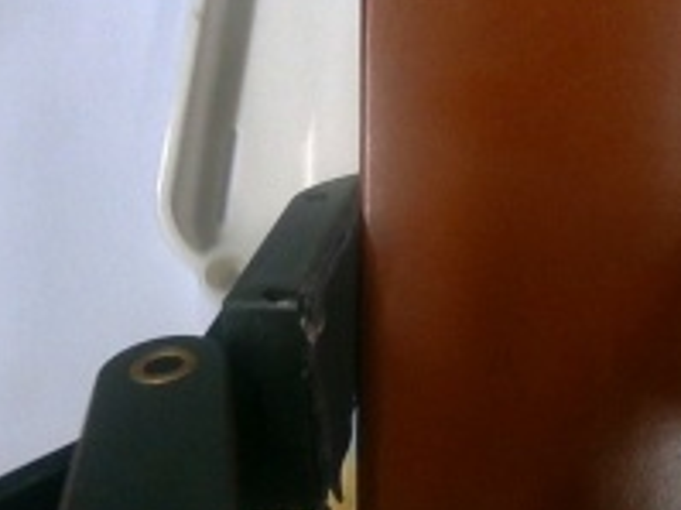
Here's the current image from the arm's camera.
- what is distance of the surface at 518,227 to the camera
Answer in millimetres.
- 80mm
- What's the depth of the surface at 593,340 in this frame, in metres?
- 0.079m
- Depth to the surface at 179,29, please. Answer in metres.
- 0.287m
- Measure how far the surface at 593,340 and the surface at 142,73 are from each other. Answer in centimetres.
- 23.9cm
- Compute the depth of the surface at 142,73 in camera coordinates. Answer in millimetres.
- 283mm
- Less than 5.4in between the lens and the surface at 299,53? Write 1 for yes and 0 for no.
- 0
